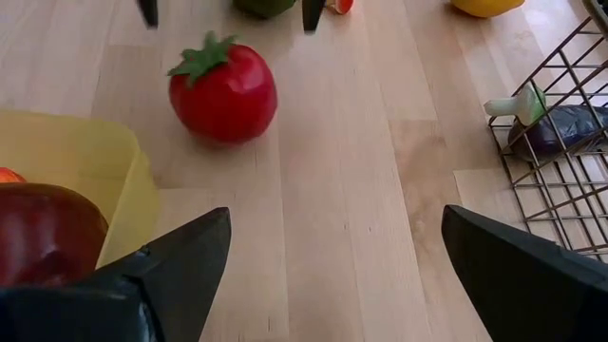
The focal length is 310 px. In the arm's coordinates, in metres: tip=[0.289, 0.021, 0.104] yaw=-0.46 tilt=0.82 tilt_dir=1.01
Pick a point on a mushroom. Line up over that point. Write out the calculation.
Mushroom: at (518, 101)
Going straight down, the gripper lands at: (300, 273)
Offset right in the image ≈ 0.152 m
Offset up in the image ≈ 0.113 m
Image right, in the arm's axes = (cos(yaw), sin(yaw)) = (cos(-0.46), sin(-0.46)) = (0.896, -0.444)
Image up, in the arm's axes = (-sin(yaw), cos(yaw)) = (0.444, 0.896)
Move = offset right × image right + offset up × image up = 0.152 × (0.896, -0.444) + 0.113 × (0.444, 0.896) = (0.186, 0.034) m
Target = tip + move = (0.289, 0.021) + (0.186, 0.034) = (0.475, 0.055) m
Length of the move = √(0.186² + 0.034²) = 0.189 m
Lined up to begin with (within 0.02 m)? 0.189 ≥ 0.02, so no
